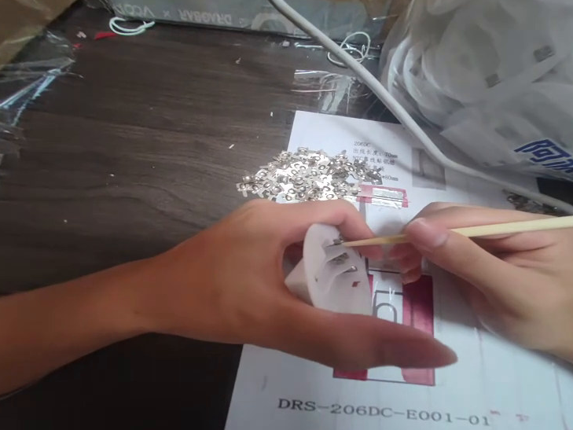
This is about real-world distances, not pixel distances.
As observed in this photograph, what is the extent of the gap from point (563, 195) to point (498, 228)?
163 mm

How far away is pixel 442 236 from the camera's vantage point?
0.103 meters

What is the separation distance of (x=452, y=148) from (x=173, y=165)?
21.8 centimetres

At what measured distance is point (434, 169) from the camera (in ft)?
0.643

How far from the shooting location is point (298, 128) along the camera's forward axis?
20.2 cm

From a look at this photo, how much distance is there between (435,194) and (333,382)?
17.8 centimetres

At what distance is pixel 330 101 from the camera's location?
0.214m

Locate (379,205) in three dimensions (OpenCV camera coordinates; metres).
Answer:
(0.069, -0.009, 0.181)

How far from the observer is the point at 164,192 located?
17.7 centimetres

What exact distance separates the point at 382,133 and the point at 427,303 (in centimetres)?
17.5

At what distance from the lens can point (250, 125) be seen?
20.1cm

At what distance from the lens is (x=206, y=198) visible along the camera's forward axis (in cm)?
17.7

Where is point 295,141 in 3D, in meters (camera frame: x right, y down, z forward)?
(0.007, -0.079, 0.198)

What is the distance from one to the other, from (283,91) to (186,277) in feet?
0.706

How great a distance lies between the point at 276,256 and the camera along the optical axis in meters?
0.098

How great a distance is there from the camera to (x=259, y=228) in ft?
0.330

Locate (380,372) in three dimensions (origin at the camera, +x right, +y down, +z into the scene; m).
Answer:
(0.055, 0.122, 0.144)
